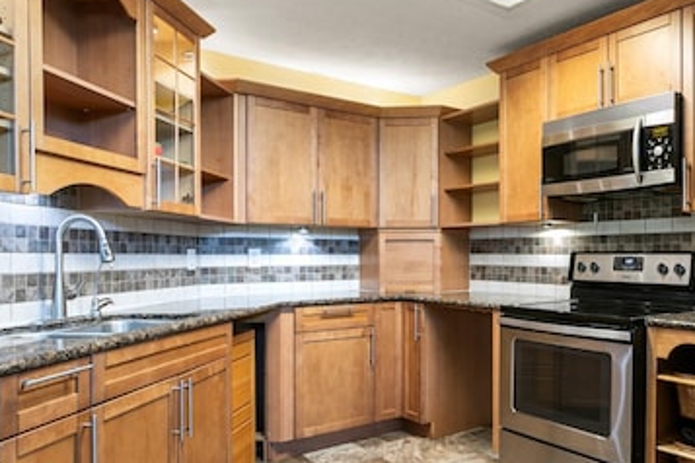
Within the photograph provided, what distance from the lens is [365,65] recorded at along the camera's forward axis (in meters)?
3.95

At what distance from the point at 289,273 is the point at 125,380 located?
2107mm

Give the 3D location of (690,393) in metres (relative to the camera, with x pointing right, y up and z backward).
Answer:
(1.44, -0.68, -2.05)

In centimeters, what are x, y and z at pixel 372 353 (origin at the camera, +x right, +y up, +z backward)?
(19, -82, -363)

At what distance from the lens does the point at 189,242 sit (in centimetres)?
362

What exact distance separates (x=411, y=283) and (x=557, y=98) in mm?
1663

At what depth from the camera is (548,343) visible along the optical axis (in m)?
2.50

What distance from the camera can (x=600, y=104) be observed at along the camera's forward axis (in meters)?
2.75

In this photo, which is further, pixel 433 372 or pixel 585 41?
pixel 433 372

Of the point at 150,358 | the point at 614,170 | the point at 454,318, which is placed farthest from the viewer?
the point at 454,318

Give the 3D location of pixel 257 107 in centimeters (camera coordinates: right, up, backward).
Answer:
(-54, 78, -370)

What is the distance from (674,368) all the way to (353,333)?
198 centimetres

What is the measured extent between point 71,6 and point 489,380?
3.22 metres

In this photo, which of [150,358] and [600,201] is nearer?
[150,358]

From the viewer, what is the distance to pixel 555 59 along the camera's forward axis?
3024 millimetres

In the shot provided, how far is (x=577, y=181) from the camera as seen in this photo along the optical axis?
279 cm

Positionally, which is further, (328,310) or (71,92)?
(328,310)

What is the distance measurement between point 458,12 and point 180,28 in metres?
1.42

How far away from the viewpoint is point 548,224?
331 cm

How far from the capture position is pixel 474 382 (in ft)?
12.3

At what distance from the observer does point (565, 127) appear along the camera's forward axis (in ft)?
9.46

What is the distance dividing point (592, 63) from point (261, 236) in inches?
95.2

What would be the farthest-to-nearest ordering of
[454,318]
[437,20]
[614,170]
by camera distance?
[454,318] → [437,20] → [614,170]
